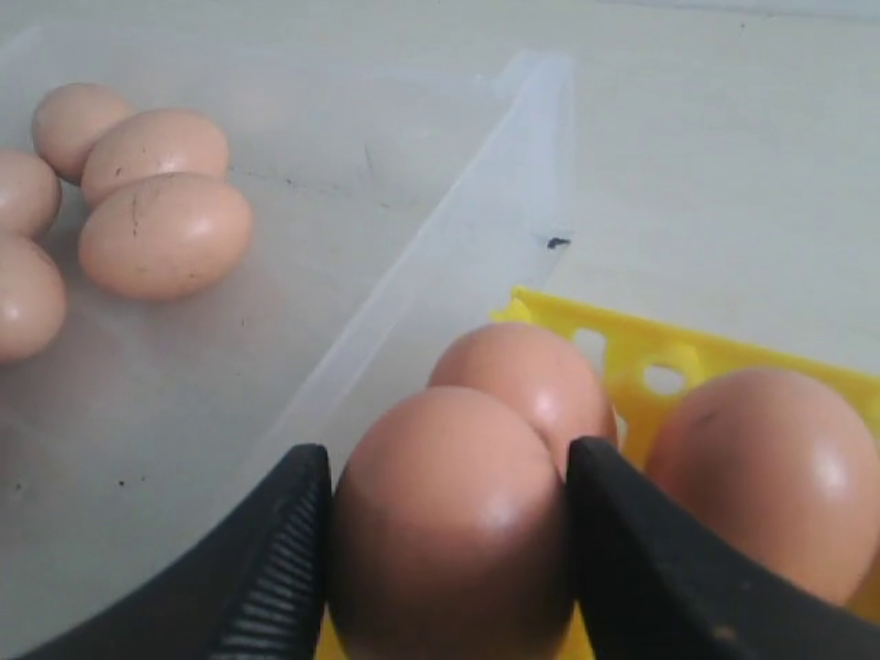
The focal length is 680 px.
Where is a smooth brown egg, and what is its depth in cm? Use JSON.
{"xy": [520, 363], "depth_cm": 13.4}
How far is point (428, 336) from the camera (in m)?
0.174
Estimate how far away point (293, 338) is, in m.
0.236
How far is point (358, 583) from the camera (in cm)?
9.5
